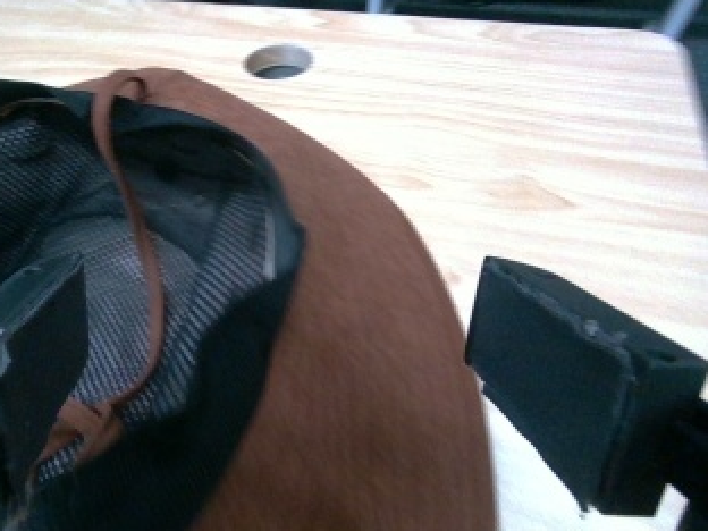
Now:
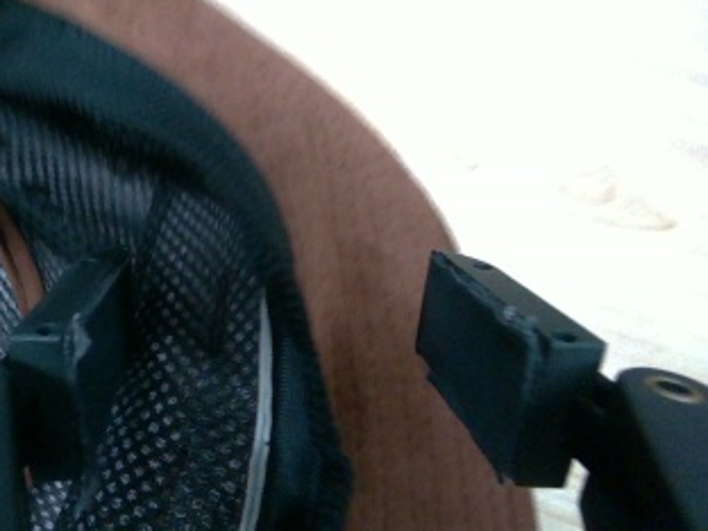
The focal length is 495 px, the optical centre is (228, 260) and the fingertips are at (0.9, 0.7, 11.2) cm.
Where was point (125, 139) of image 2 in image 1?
[199, 173]
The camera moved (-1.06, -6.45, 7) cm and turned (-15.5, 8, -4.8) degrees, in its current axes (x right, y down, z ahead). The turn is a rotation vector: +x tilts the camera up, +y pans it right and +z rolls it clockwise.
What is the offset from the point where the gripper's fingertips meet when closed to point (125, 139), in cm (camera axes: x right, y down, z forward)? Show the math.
Match in image 1: (199, 173)
Lens distortion: small
With the camera's turn undone = (199, 173) rotated by (15.5, -8, 4.8) degrees = (137, 15)
Shift in y = 15 - 139 = -124 px
Pixels from centre = 15 - 260 = -245 px
Depth = (focal length * move down - pixels from centre * move ahead) / shift = (495 * (-6.45) - (-245) * 7) / (-124) = (-3192.75 - (-1715)) / (-124) = -1477.75 / (-124) = 11.9 cm
Right of the camera = (x - centre x) * depth / focal length = (125 - 228) * 11.9 / 495 = -2.5 cm
Down from the camera = (y - centre y) * depth / focal length = (139 - 260) * 11.9 / 495 = -2.9 cm
Offset = (right, down, depth) - fingertips = (-2.5, -2.9, 11.9) - (0.9, 0.7, 11.2) = (-3.4, -3.6, 0.7) cm
Between the fingers? no
